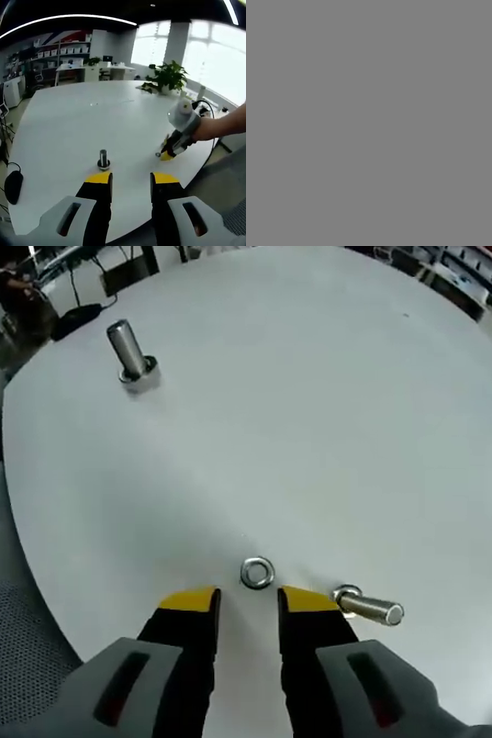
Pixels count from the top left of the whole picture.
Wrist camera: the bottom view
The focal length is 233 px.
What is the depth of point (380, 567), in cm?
12.2
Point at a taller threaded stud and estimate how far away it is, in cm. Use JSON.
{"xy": [127, 350], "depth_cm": 14.5}
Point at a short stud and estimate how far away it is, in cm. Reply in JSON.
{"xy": [368, 609], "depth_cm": 7.7}
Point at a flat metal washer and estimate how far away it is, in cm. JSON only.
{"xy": [257, 572], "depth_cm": 12.7}
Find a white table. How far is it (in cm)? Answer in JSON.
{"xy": [334, 387], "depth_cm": 17.1}
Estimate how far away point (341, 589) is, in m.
0.117
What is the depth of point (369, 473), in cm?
14.4
